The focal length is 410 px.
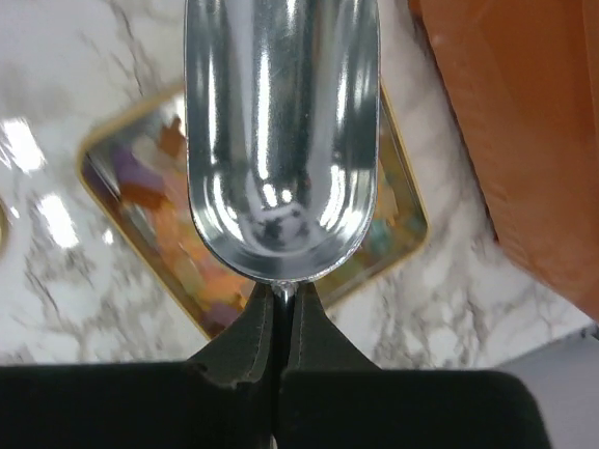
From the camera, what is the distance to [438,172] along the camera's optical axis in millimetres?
363

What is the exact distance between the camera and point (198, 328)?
0.303 m

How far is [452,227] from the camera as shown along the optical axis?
39.2 centimetres

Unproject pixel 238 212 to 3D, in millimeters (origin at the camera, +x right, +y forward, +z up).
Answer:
(-18, 121, 4)

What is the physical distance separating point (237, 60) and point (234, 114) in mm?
15

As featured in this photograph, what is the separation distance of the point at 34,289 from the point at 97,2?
190 mm

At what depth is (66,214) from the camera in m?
0.271

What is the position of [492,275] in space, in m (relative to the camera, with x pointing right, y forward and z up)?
(0.210, 0.437, -0.055)

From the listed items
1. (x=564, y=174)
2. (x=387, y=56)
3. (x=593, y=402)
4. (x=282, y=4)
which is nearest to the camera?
(x=282, y=4)

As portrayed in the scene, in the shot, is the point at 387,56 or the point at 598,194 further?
the point at 387,56

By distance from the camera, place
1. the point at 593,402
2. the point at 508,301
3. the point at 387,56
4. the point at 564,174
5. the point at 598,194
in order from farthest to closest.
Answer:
1. the point at 593,402
2. the point at 508,301
3. the point at 387,56
4. the point at 564,174
5. the point at 598,194

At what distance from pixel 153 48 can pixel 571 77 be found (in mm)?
231

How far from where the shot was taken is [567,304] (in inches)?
19.92

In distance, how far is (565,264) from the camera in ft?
0.982

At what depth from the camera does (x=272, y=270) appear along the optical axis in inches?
4.82

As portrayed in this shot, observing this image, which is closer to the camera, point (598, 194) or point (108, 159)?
point (598, 194)

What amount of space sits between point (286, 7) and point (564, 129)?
17.7cm

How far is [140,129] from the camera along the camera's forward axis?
261 mm

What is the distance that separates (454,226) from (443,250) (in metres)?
0.026

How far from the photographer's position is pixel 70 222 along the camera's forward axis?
0.273 meters

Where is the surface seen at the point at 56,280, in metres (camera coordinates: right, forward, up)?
(-0.169, 0.283, -0.039)

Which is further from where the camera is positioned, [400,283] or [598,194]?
[400,283]

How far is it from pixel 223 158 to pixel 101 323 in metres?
0.243
